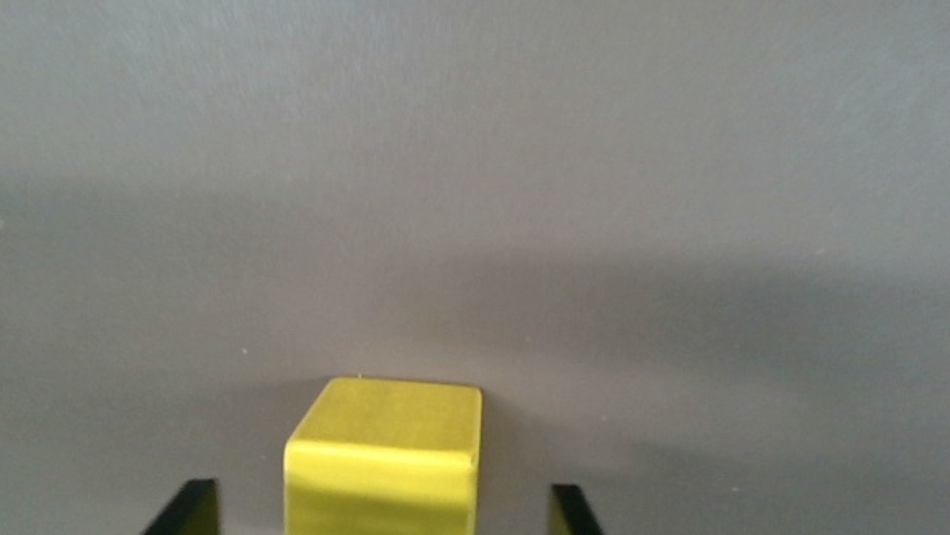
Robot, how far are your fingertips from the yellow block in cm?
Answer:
1.7
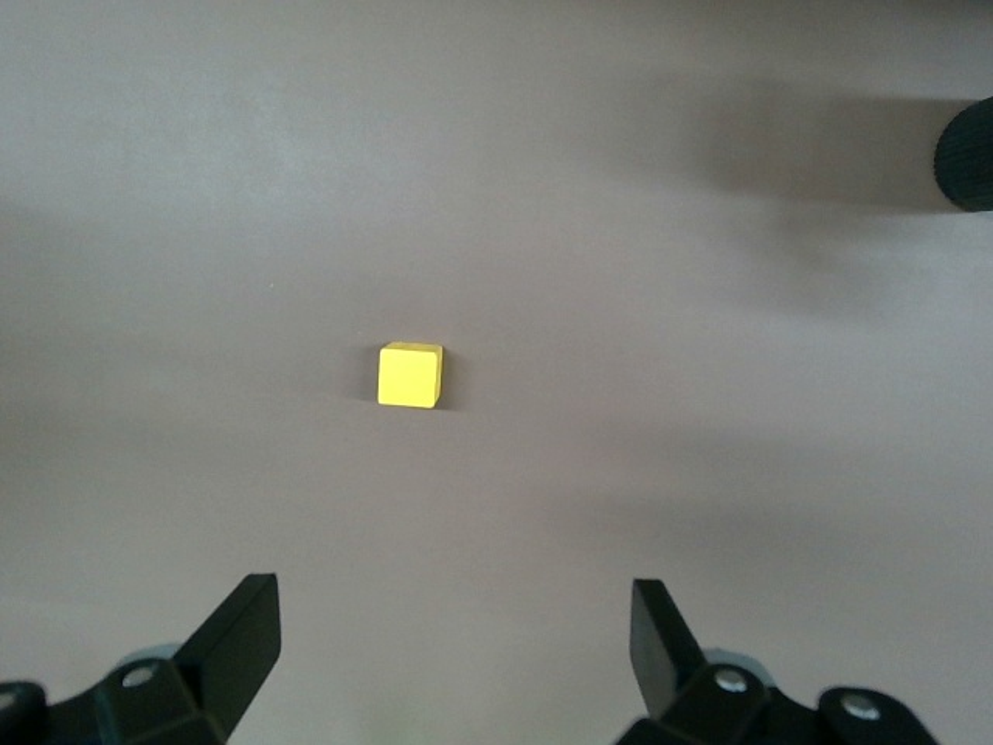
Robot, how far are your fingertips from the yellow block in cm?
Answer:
36.1
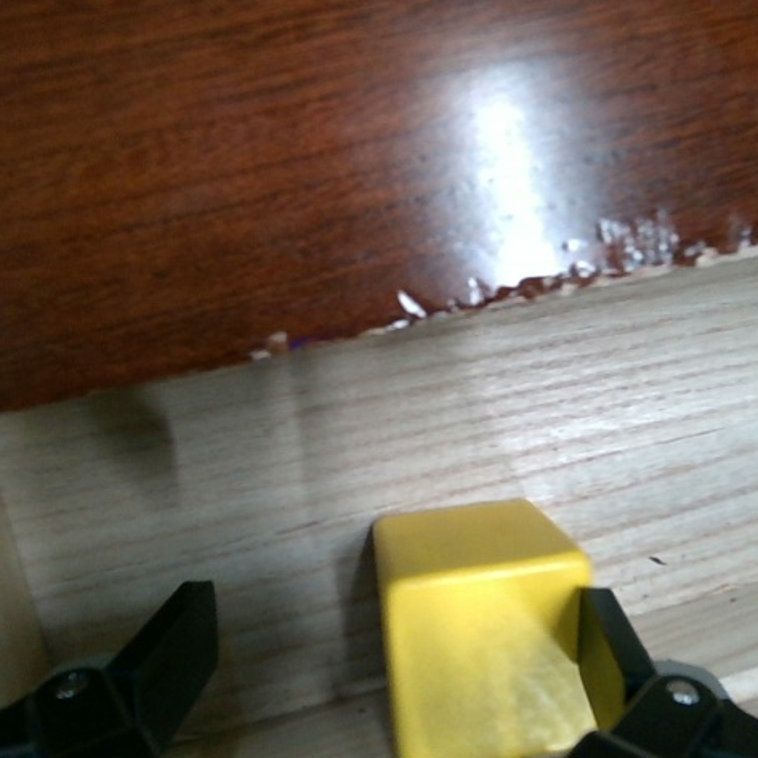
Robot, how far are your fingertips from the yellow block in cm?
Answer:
3.6
